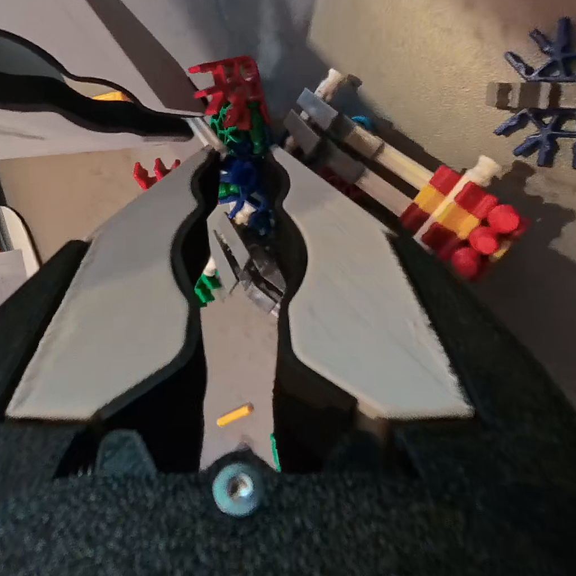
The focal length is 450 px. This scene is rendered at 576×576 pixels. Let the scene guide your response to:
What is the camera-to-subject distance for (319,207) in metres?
0.104

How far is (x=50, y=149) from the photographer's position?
0.416 ft

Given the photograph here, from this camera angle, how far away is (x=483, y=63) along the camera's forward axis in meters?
0.124

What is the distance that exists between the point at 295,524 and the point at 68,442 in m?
0.031

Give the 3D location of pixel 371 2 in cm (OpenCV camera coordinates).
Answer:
(2.7, -9.2, 13.2)

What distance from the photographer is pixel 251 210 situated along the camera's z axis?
0.150 m

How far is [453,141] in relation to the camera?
137mm

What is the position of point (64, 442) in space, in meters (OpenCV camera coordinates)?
(-0.030, 0.019, 0.062)

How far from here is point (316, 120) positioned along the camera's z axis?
133 mm

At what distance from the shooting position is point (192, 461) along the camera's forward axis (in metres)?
0.253

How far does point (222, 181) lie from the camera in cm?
14.2

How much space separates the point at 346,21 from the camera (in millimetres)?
138

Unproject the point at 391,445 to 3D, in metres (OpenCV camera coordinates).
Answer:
(0.013, 0.020, 0.068)
